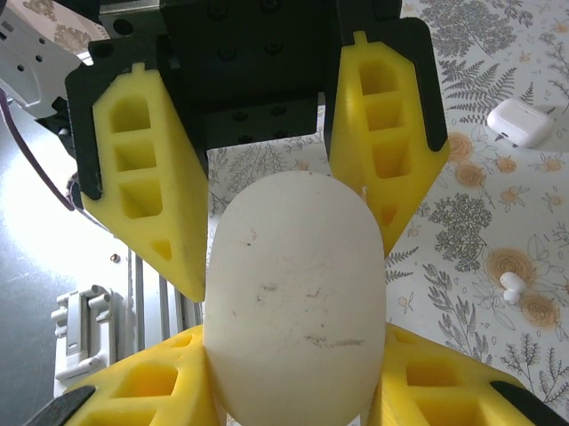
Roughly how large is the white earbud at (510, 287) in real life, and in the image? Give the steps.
Physical size ≈ 2.2 cm
Edges: (503, 295), (520, 278)
Size in pixels = √((520 − 503)² + (295 − 278)²) = 24 px
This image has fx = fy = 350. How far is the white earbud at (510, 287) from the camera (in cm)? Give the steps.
Distance from the camera = focal length × physical size ÷ size in pixels = 350 × 2.2 ÷ 24 = 32.1 cm
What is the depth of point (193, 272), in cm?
9.4
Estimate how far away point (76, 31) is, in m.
0.61
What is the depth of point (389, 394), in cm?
6.0
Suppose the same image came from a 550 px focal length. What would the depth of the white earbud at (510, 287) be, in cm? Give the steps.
Distance from the camera = focal length × physical size ÷ size in pixels = 550 × 2.2 ÷ 24 = 50.4 cm
